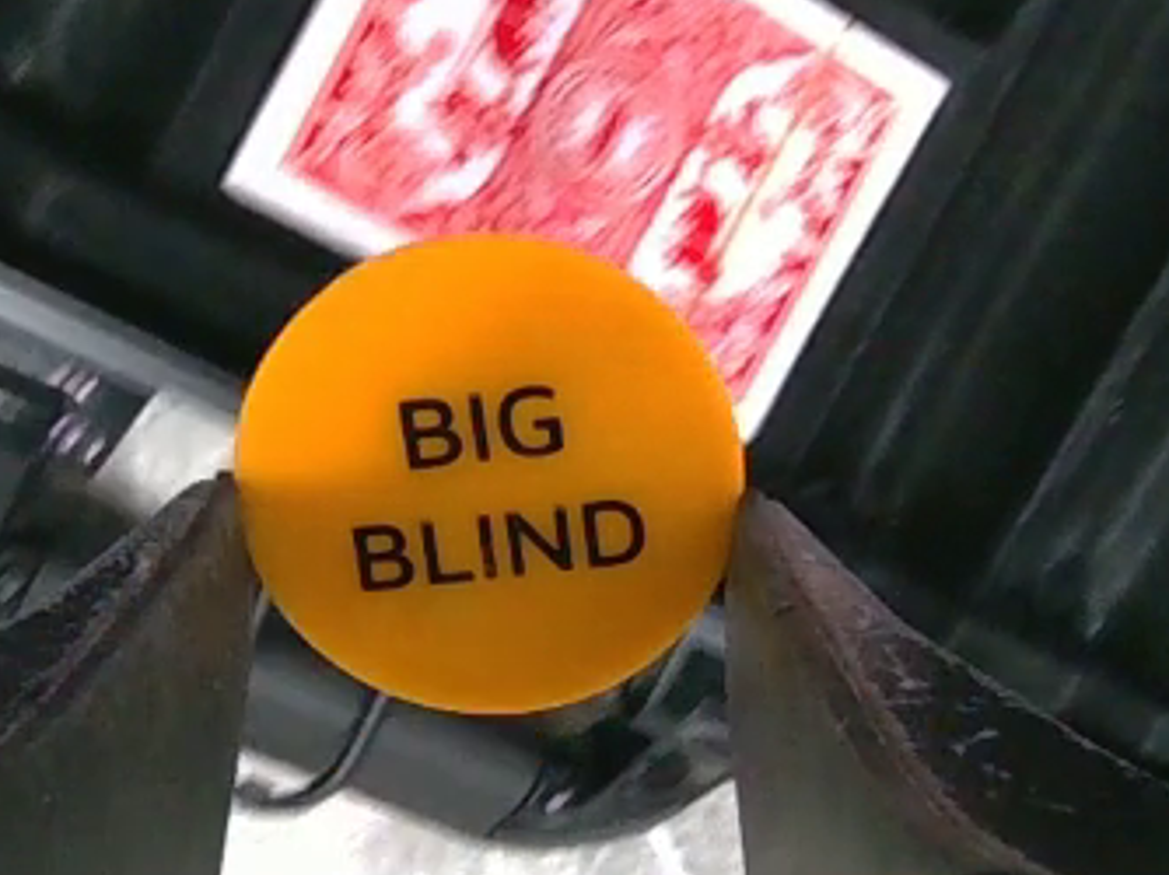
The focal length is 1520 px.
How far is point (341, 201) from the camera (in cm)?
21.5
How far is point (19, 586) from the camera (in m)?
0.224
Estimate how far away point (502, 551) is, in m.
0.145
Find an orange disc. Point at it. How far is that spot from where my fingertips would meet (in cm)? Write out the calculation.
Where the fingertips would meet: pixel (497, 526), depth ~ 14.9 cm
Orange disc: pixel (484, 442), depth ~ 14.2 cm
Ahead = object depth - fingertip depth = 14.2 - 14.9 = -0.7 cm
Right of the fingertips ~ -0.1 cm
Down from the fingertips ~ -0.9 cm
Straight-line distance = sqrt(ahead**2 + right**2 + down**2) = sqrt((-0.7)**2 + (-0.1)**2 + (-0.9)**2) = 1.1 cm
